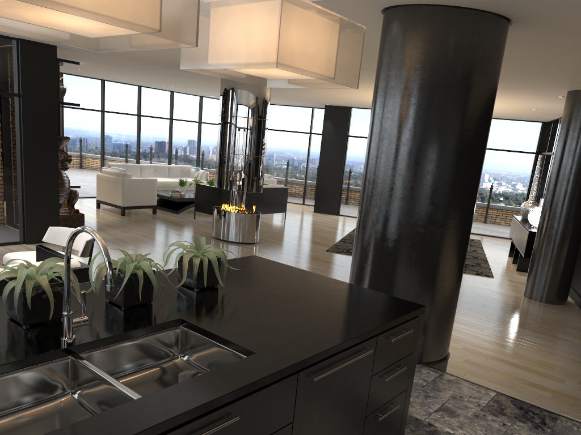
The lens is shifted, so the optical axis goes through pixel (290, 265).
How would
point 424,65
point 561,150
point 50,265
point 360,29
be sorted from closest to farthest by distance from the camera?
1. point 50,265
2. point 360,29
3. point 424,65
4. point 561,150

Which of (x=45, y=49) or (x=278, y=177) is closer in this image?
(x=45, y=49)

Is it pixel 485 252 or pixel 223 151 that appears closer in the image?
pixel 223 151

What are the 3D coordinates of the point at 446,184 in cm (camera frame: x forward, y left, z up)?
(353, -110, 57)

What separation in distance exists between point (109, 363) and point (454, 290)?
2.79m

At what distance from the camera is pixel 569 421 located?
127 inches

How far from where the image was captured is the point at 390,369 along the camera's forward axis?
7.61ft

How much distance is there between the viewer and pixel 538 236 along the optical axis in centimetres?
675

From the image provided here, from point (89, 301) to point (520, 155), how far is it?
38.1 ft

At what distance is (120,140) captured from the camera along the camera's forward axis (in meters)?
12.3

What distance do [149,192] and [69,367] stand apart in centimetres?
916

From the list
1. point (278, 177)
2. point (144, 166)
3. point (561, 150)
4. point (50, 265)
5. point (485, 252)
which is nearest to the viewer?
point (50, 265)

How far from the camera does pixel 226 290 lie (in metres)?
2.42

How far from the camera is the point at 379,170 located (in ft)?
11.8

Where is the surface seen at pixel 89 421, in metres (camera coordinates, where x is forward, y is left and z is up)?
(1.26, 0.50, -0.39)

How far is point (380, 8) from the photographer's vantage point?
11.3 feet

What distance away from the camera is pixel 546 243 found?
6630 mm

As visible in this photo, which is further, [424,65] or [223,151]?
[223,151]

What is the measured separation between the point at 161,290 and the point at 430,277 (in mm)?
2138

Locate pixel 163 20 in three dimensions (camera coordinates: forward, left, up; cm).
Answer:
(140, 35, 69)

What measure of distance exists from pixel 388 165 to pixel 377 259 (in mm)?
686

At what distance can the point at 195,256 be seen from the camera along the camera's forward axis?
93.7 inches

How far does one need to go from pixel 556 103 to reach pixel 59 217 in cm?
797
